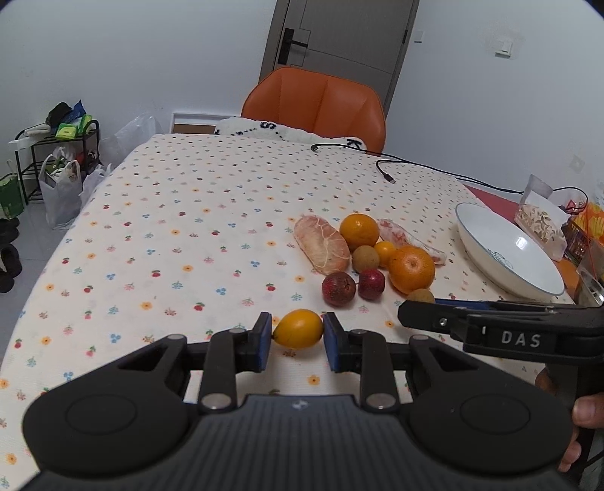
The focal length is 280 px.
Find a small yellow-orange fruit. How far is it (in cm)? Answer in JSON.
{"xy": [298, 328], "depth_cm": 15.0}
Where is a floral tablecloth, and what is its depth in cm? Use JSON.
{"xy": [170, 234], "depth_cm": 23.1}
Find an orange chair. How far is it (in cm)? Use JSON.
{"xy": [317, 104], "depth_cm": 86.4}
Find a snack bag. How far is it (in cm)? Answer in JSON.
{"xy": [540, 223], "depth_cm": 44.4}
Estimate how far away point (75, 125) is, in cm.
111.1
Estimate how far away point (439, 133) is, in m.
1.25
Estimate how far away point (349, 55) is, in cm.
139.7
